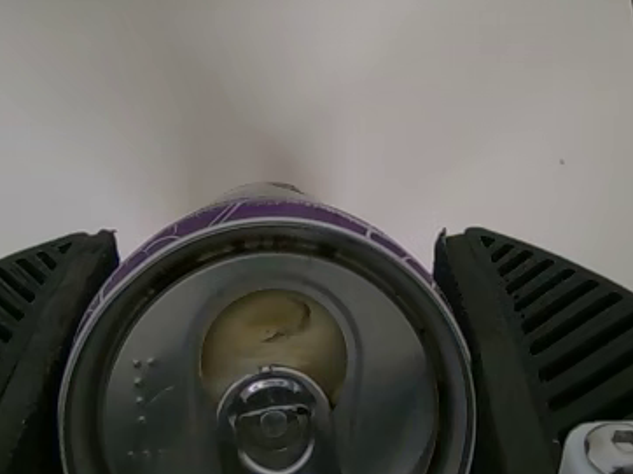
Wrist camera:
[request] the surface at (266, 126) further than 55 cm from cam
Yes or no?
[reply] no
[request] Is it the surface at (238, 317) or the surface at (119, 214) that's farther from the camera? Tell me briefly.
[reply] That would be the surface at (119, 214).
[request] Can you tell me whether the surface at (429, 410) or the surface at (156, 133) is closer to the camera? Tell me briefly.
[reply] Going with the surface at (429, 410).
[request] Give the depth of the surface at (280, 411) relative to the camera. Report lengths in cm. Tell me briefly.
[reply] I'd estimate 8.9 cm.
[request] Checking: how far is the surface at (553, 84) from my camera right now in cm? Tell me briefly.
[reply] It's 27.7 cm away.
